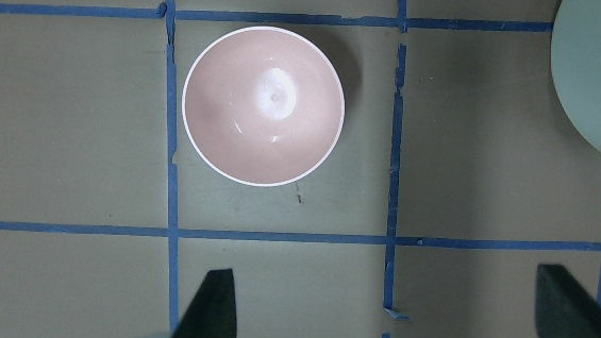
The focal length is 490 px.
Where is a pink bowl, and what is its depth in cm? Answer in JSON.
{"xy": [263, 102], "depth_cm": 50.7}
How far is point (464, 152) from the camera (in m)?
0.523
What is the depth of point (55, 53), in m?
0.508
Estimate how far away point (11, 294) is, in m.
0.549
